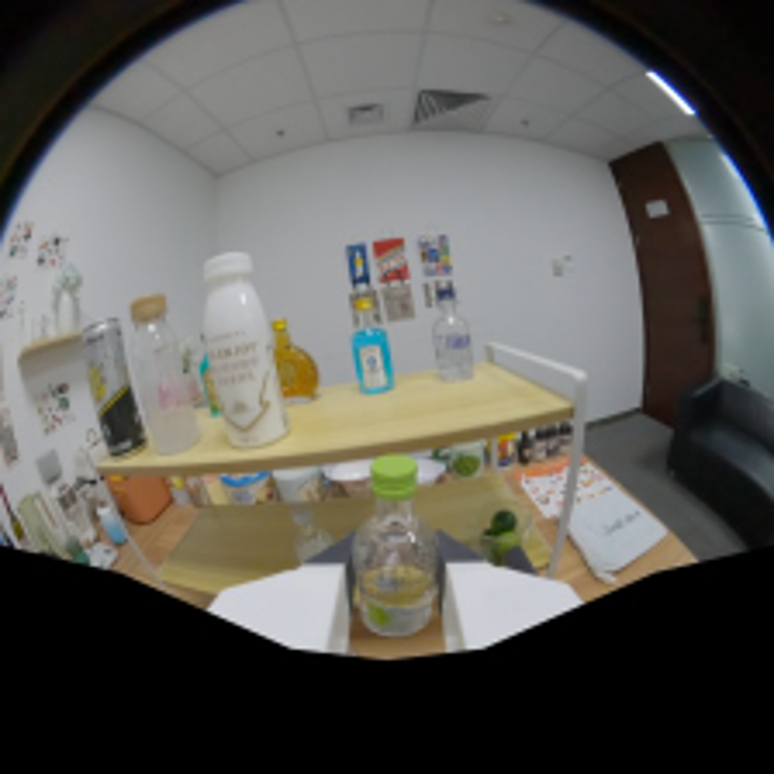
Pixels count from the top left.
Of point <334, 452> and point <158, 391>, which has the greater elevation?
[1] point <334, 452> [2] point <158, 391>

[2] point <158, 391>

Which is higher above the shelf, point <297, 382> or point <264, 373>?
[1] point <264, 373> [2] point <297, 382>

[1] point <264, 373>

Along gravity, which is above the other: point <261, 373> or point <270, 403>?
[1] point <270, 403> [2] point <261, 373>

[2] point <261, 373>

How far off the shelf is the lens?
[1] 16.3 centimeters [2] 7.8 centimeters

[2] 7.8 centimeters

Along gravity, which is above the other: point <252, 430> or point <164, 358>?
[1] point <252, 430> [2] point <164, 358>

[2] point <164, 358>

